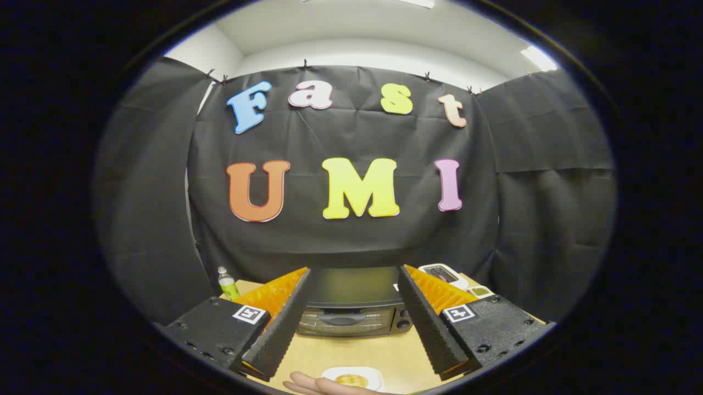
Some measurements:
The toaster oven at [351, 307] is how far from the camera? [inches]
Answer: 13.4 inches
Less than 50 inches from the camera: is that where the spot at [311, 262] is? Reply YES or NO.
Answer: YES
Is the spot at [384, 219] nearer the camera than the spot at [444, 296], or is it the reverse?
Answer: the spot at [444, 296]
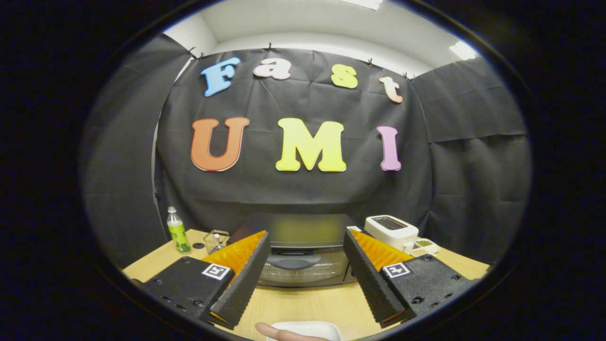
The spot at [230, 248] is how far from the camera? [inches]
Answer: 3.9 inches
Less than 2 inches from the camera: is that where the spot at [217, 258] is? Reply YES or NO.
Answer: NO
Is the spot at [212, 265] nearer the camera than the spot at [215, 216], or is it the reverse?
Answer: the spot at [212, 265]
